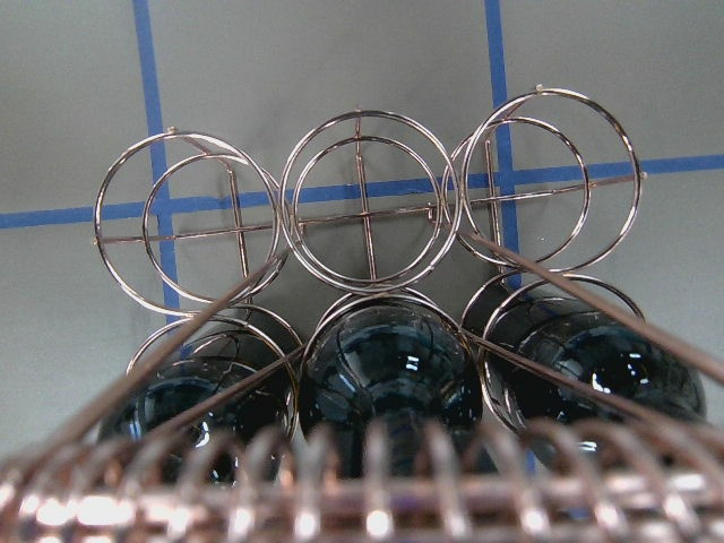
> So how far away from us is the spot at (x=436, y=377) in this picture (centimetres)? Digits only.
17.9
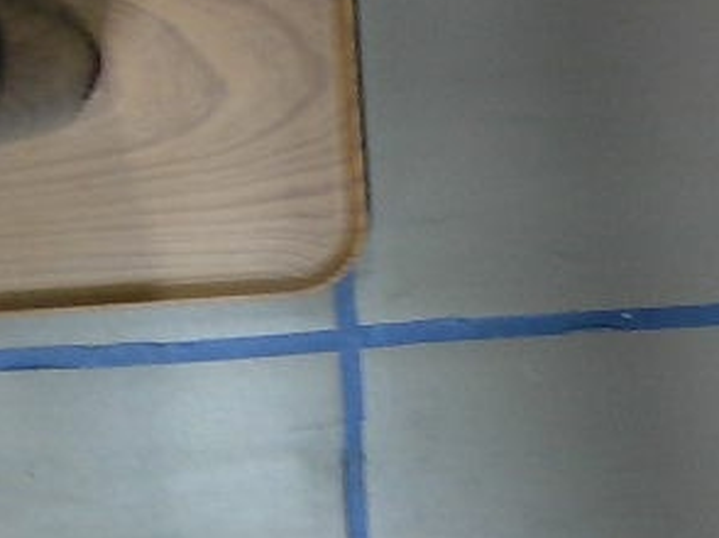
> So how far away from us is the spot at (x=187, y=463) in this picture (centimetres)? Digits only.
52.0
